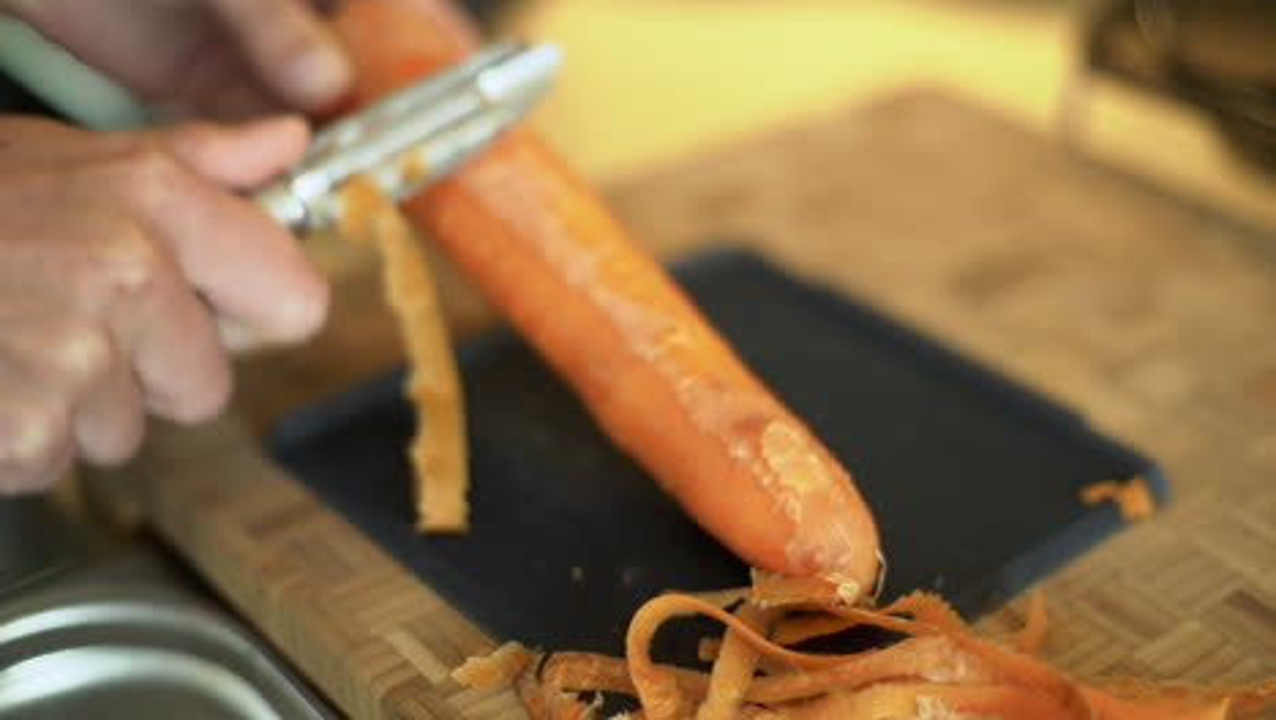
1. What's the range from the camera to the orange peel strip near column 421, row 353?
54.2 cm, roughly.
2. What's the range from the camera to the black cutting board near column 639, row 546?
51.8 cm, roughly.
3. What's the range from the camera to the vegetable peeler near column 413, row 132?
52.6 cm, roughly.
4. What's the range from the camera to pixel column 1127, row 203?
67.2 cm, roughly.
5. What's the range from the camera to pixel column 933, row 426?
55.4 cm, roughly.
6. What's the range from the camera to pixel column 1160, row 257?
64.0 cm, roughly.
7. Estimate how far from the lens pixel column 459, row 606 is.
Approximately 50.3 cm.
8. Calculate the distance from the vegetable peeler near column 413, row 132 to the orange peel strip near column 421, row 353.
Straight line: 5.6 cm.
